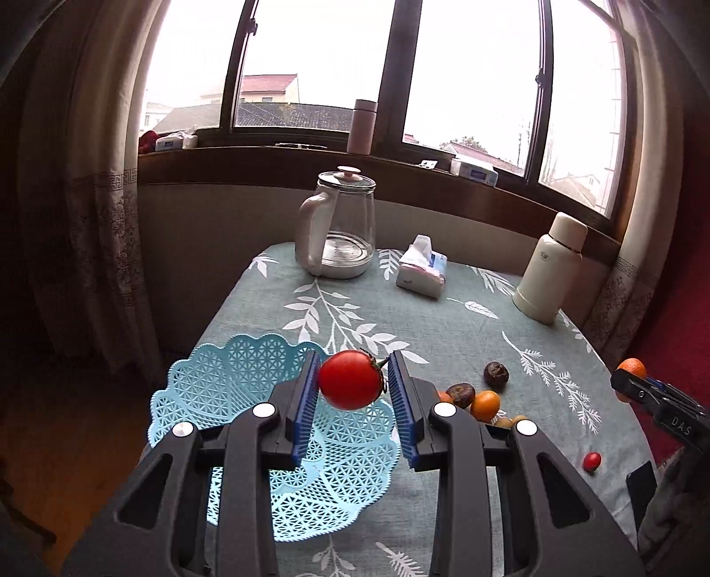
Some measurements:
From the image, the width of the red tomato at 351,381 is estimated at 0.026 m.
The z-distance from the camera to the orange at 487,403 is 0.282 m.
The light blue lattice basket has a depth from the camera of 0.211 m.
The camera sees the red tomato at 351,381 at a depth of 0.106 m.
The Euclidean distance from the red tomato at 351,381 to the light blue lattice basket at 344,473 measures 0.168 m.
